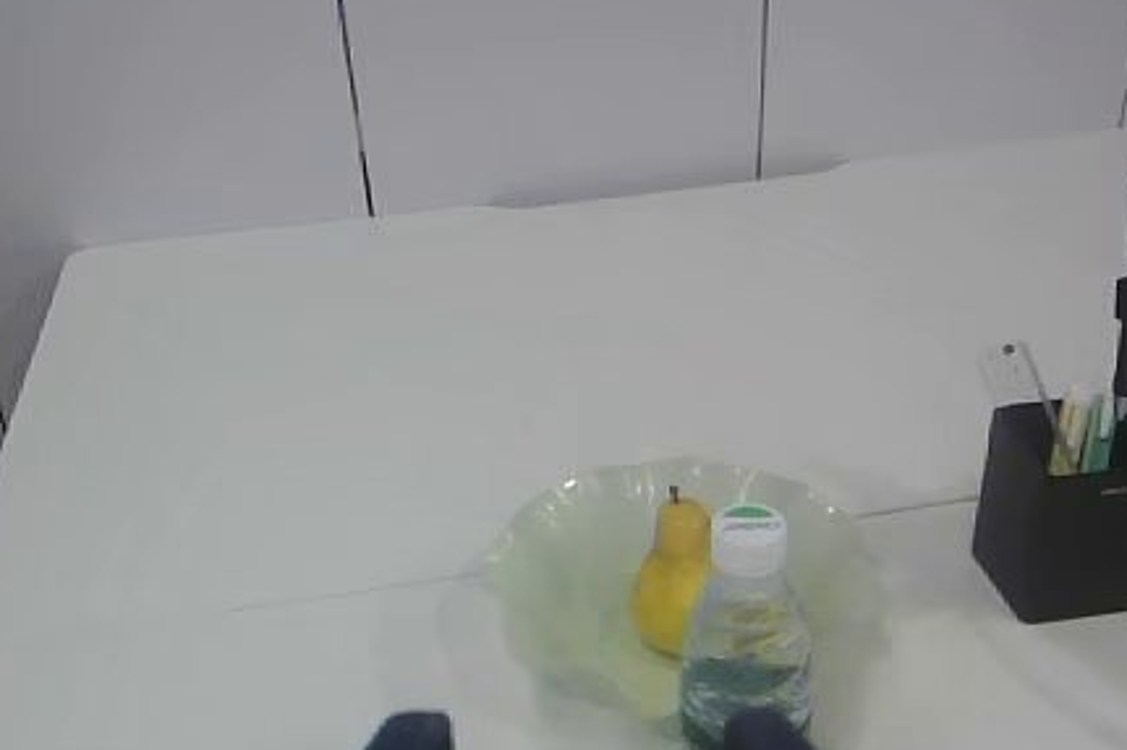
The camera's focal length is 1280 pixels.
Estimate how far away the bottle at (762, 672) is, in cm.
54.9
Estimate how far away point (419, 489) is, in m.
0.887
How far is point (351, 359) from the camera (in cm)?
105.1
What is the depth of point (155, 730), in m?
0.704
